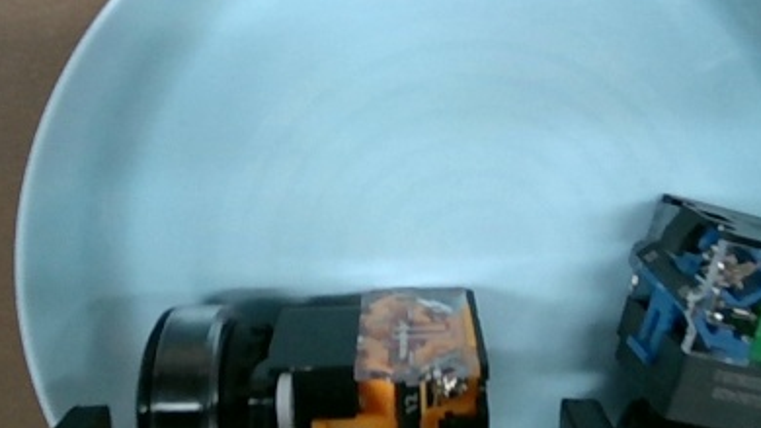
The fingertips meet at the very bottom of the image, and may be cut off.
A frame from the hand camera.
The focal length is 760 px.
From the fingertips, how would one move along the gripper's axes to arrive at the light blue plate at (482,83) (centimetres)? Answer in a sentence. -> The three-part move needed to put the fingertips on the light blue plate at (482,83) is 3.0 cm to the right, 7.3 cm up and 0.4 cm forward.
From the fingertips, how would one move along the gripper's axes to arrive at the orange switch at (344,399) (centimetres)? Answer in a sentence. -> The three-part move needed to put the fingertips on the orange switch at (344,399) is 0.2 cm to the right, 1.6 cm up and 2.5 cm back.
